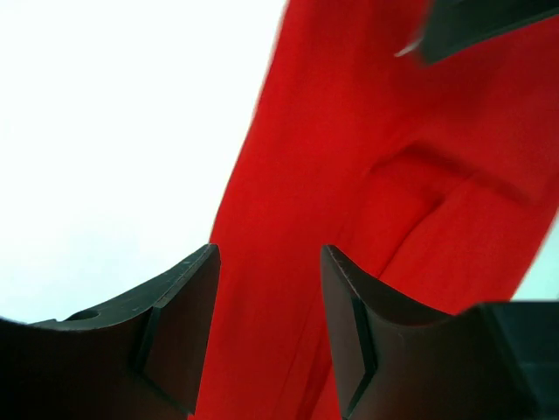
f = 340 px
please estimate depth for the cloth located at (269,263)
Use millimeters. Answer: 277 mm.
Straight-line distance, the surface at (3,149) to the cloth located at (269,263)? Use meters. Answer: 0.245 m.
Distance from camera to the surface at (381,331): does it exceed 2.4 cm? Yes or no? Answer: Yes.
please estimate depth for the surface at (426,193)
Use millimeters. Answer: 264 mm.
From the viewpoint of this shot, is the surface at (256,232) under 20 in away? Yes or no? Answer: Yes.
